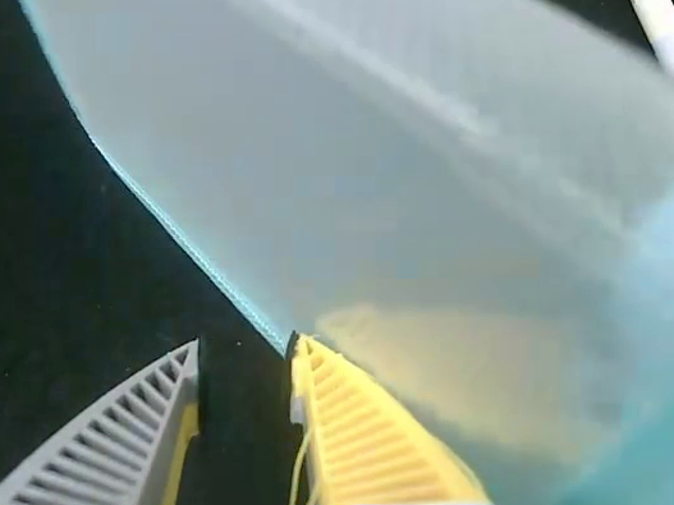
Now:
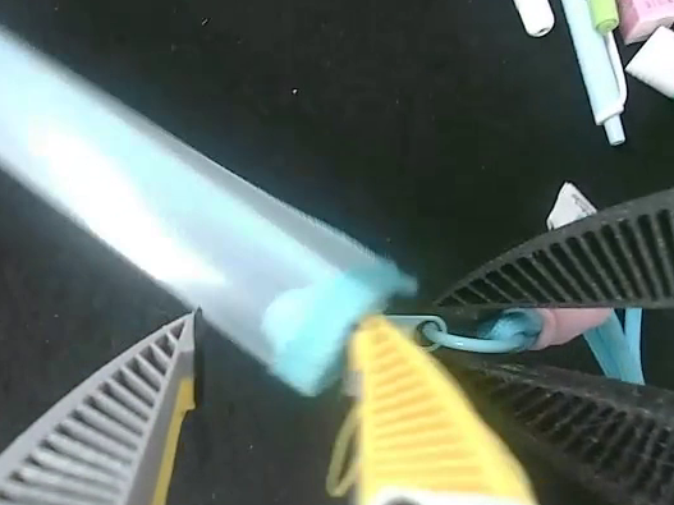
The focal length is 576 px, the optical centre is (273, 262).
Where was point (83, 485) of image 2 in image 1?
on the gripper
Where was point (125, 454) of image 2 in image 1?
on the gripper
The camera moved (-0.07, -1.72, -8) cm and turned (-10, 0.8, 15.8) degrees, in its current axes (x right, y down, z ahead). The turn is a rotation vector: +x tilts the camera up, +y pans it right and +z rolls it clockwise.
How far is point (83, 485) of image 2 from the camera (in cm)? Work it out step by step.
Same point in image 1: it moves with the camera, so can't triangulate
Estimated depth ≈ 8.5 cm
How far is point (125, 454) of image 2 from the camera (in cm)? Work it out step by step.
Same point in image 1: it moves with the camera, so can't triangulate
Estimated depth ≈ 9.2 cm
